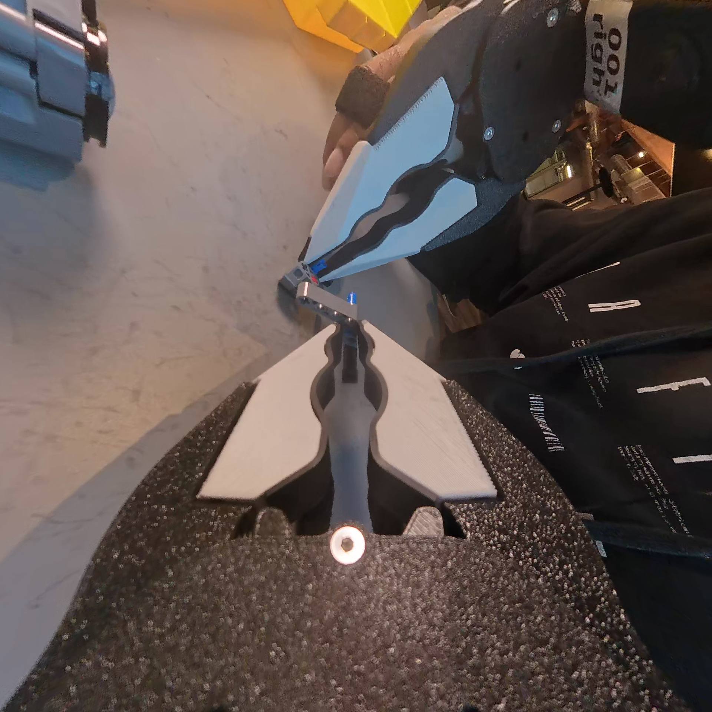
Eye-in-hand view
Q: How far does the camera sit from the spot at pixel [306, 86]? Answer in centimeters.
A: 26.0
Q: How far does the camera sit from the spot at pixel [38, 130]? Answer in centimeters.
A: 7.8
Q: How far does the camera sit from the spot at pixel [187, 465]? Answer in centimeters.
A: 7.0
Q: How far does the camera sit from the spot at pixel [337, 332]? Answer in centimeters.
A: 12.4
